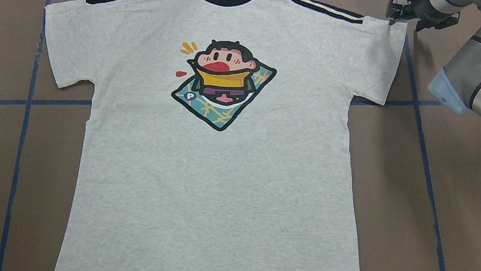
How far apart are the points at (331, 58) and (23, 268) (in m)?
0.736
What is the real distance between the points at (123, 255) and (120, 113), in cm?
28.6
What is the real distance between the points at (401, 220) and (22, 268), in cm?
70.1
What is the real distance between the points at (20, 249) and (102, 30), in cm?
48.6
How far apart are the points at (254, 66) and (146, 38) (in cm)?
24.3
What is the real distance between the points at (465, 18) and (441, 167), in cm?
37.4
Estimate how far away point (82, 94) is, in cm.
90.0
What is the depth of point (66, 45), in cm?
93.6
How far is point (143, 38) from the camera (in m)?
0.945
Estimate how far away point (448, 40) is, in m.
0.963
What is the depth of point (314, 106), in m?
0.895
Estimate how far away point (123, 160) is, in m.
0.852
